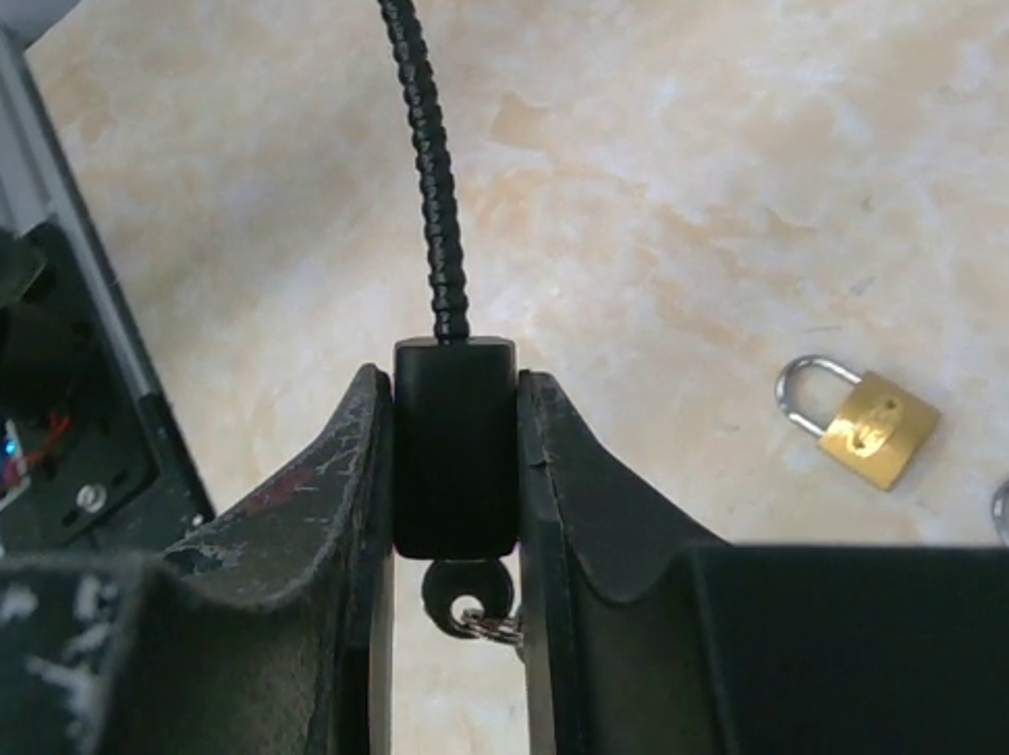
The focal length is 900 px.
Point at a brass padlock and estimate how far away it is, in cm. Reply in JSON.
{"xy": [879, 432], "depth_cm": 34.5}
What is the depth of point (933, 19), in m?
0.408
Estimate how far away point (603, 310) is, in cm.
41.7
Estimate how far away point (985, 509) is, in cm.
33.5
